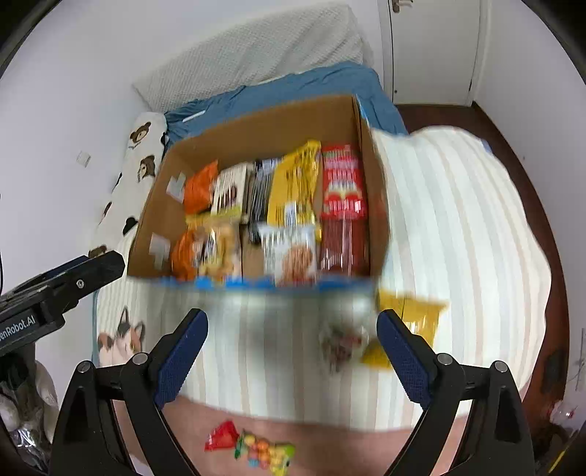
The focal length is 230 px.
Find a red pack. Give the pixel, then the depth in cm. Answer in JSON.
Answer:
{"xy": [342, 186], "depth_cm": 28.9}

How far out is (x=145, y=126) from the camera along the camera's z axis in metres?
1.024

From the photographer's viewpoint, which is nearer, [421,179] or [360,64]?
[421,179]

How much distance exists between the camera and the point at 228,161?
1.240ft

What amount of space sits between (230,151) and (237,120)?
0.069 metres

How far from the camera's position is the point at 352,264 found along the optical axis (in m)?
0.255

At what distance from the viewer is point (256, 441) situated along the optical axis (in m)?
0.239

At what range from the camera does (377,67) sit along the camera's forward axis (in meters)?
1.095

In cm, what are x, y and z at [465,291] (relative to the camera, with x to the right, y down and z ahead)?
(20.3, 5.0, 20.0)

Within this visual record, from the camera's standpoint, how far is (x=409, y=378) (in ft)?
0.226

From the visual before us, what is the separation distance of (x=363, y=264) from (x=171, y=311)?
31.3cm

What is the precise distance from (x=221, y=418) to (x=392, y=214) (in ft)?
1.268

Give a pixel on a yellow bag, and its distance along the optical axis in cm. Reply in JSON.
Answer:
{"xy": [414, 314], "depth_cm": 20.6}

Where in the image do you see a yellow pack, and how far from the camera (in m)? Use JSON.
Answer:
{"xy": [293, 182], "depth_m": 0.290}

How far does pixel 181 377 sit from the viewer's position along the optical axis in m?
0.074

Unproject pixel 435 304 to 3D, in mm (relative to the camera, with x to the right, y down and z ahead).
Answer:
(160, 62, 205)

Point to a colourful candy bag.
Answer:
(256,444)

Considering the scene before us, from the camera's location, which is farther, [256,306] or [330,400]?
[256,306]

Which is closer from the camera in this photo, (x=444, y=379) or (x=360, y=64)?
(x=444, y=379)

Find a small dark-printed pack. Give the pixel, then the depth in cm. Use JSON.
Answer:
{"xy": [340, 342], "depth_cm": 24.4}

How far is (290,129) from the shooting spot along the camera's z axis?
30.6cm

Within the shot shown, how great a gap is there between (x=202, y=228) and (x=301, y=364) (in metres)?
0.226

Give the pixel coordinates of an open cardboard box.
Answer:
[370, 154]
